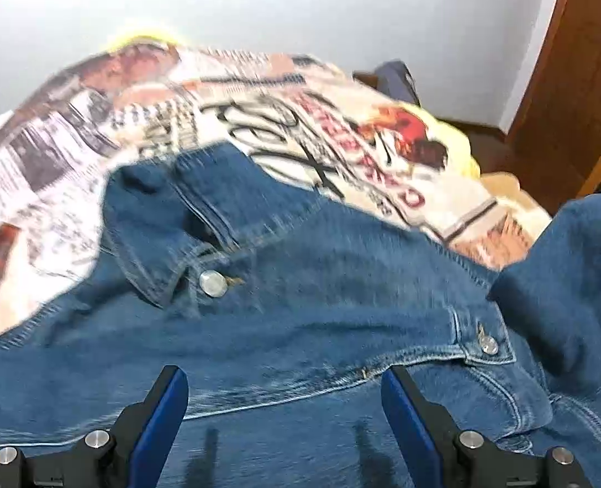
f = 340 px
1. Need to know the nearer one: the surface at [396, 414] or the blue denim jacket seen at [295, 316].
the surface at [396, 414]
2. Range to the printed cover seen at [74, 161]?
0.42 metres
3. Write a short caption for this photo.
A gripper reaches toward a blue denim garment lying by a colourful printed cloth.
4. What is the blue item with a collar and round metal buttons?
It is a denim jacket or shirt.
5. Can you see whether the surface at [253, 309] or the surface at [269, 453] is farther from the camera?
the surface at [253, 309]
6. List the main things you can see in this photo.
Denim garment, printed fabric, yellow fabric, pale wall, brown wood, gripper fingers
